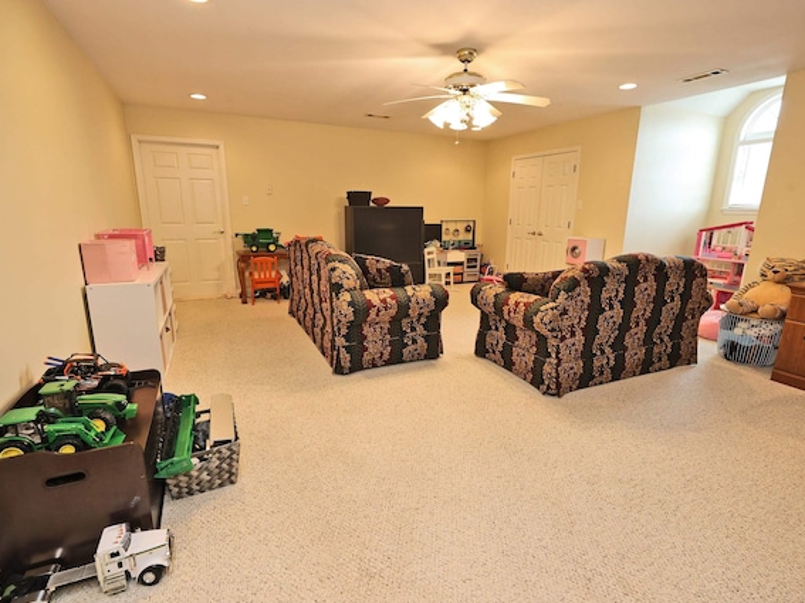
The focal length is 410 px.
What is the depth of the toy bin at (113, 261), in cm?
274.0
